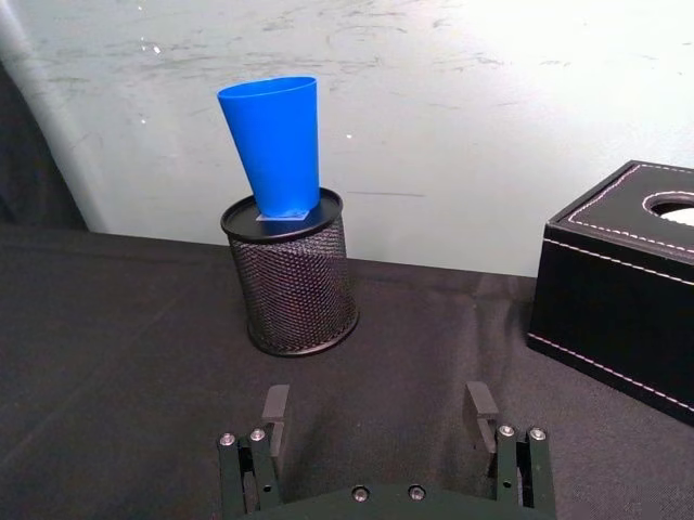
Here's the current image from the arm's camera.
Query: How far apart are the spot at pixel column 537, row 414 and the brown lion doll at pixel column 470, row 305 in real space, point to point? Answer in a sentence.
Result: I can't find the brown lion doll in this picture.
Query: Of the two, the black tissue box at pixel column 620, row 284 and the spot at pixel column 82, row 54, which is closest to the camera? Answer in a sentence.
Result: When the black tissue box at pixel column 620, row 284 and the spot at pixel column 82, row 54 are compared by distance to the camera, the closer is the black tissue box at pixel column 620, row 284.
